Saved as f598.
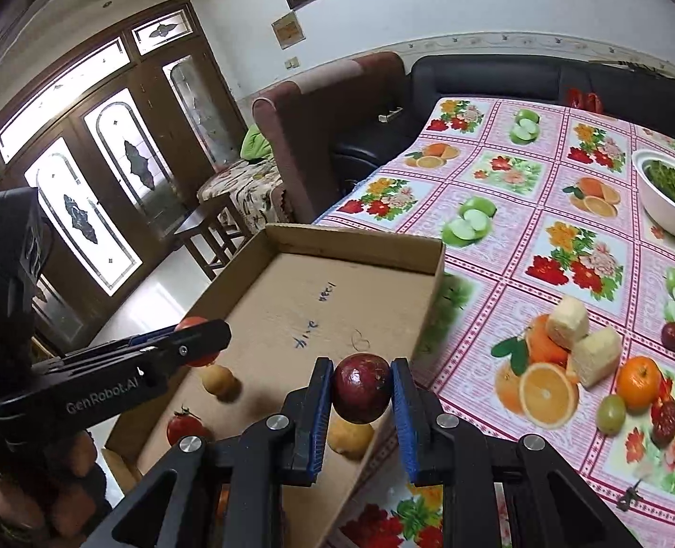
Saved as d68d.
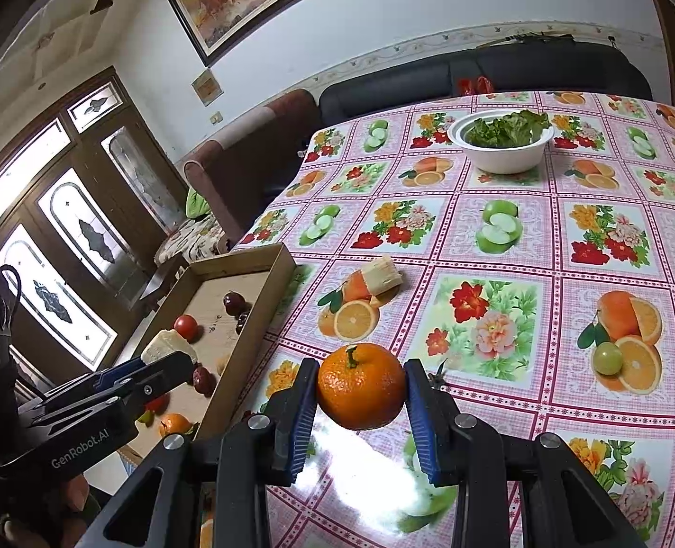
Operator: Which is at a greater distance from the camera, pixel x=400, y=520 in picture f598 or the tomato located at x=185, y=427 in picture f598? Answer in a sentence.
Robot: Depth comparison of pixel x=400, y=520 in picture f598 and the tomato located at x=185, y=427 in picture f598: the farther is the tomato located at x=185, y=427 in picture f598.
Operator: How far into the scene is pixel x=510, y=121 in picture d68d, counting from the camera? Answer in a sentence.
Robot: The picture puts pixel x=510, y=121 in picture d68d at a depth of 28.7 cm.
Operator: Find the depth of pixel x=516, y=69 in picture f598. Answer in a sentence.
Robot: The range from the camera to pixel x=516, y=69 in picture f598 is 92.6 cm.
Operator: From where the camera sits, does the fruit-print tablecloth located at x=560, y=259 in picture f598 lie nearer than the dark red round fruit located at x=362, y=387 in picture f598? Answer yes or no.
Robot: no
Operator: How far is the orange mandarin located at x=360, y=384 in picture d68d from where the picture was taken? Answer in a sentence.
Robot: The orange mandarin located at x=360, y=384 in picture d68d has a depth from the camera of 9.6 cm.
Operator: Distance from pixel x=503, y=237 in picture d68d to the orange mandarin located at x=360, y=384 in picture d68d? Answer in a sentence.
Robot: The Euclidean distance from the orange mandarin located at x=360, y=384 in picture d68d to pixel x=503, y=237 in picture d68d measures 23.7 cm.
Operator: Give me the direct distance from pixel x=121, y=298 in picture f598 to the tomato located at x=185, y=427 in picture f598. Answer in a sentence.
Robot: The segment joining pixel x=121, y=298 in picture f598 and the tomato located at x=185, y=427 in picture f598 has a length of 310.1 cm.
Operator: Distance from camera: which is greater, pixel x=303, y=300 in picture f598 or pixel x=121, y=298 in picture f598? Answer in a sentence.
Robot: Of pixel x=303, y=300 in picture f598 and pixel x=121, y=298 in picture f598, the camera is farther from pixel x=121, y=298 in picture f598.
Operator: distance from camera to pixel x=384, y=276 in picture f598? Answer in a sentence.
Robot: Seen from the camera, pixel x=384, y=276 in picture f598 lies at a depth of 26.5 cm.
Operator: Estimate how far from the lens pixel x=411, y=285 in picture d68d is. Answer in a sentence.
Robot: The camera's distance to pixel x=411, y=285 in picture d68d comes out to 27.0 cm.
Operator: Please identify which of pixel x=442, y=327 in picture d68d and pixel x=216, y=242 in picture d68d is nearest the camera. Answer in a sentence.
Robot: Looking at pixel x=442, y=327 in picture d68d and pixel x=216, y=242 in picture d68d, the camera sits closer to pixel x=442, y=327 in picture d68d.
